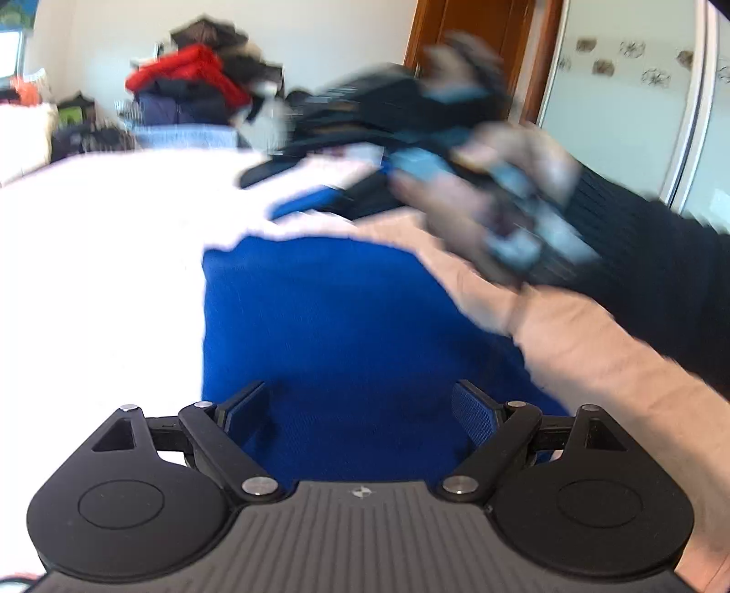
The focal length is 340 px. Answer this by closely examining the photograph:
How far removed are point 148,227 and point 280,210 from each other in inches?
7.73

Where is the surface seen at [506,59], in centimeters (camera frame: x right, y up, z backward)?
(108.0, 181.0, -189.0)

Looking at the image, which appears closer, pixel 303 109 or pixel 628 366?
pixel 303 109

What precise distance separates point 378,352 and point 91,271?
0.872 ft

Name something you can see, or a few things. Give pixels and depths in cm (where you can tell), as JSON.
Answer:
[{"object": "pale pink bedspread", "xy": [100, 255], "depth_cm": 26.1}, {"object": "wooden door", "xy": [479, 27], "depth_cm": 173.2}, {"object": "bright blue garment", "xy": [346, 329], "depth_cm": 20.4}, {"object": "white wardrobe", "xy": [639, 91]}]

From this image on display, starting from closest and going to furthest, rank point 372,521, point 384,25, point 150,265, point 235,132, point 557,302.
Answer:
point 372,521 < point 150,265 < point 557,302 < point 235,132 < point 384,25

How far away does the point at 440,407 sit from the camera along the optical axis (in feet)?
0.560

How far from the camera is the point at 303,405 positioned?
164mm

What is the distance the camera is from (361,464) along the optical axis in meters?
0.143

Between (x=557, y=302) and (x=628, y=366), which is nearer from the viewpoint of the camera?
(x=628, y=366)

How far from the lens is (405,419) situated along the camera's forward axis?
16.4 cm

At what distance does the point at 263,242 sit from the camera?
0.296 m

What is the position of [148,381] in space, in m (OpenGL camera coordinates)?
(-0.129, -0.048, -0.175)

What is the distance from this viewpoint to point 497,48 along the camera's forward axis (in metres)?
1.837

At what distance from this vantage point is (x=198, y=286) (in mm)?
258

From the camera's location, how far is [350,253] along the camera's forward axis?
0.292 m

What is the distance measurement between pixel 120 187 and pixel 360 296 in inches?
16.48

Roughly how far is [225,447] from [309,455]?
79 millimetres
